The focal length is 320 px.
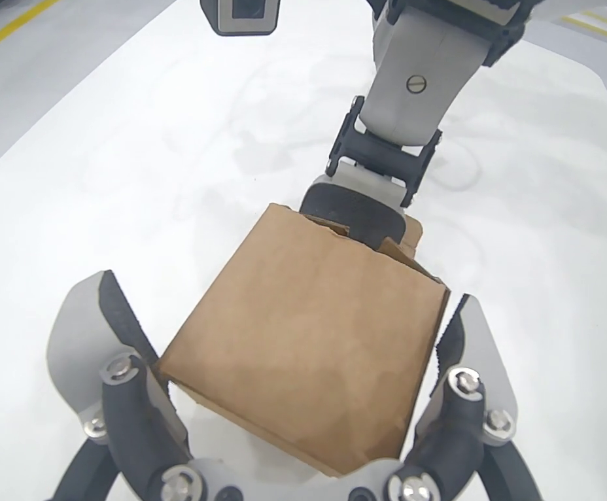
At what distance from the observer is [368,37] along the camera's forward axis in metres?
0.398

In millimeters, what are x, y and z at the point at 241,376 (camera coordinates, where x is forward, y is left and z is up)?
(94, 20, -39)

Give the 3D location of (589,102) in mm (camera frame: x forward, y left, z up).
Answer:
(409, -377, 197)

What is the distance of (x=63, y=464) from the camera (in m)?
0.133

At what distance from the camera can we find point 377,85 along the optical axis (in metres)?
0.150

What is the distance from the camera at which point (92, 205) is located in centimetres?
21.7

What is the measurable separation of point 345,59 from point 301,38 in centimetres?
5.9

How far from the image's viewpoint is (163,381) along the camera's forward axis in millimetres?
90

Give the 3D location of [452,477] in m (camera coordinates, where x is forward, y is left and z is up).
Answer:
(0.060, -0.031, -0.047)

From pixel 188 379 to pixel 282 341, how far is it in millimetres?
32

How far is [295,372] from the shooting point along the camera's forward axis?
0.318 ft

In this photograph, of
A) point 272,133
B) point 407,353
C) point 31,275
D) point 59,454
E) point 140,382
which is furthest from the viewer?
point 272,133

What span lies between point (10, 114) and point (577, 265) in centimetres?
169.5

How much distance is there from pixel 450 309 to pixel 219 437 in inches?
6.52

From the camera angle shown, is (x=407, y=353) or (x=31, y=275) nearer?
(x=407, y=353)

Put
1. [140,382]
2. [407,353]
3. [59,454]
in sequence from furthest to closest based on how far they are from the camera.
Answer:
[59,454]
[407,353]
[140,382]

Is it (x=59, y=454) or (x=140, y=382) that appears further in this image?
(x=59, y=454)

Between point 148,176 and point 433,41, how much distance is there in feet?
0.664

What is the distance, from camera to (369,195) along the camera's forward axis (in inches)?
6.77

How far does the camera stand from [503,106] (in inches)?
14.32

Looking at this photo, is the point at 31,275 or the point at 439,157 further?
the point at 439,157

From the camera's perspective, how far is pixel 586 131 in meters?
0.367

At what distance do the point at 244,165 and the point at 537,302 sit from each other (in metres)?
0.246
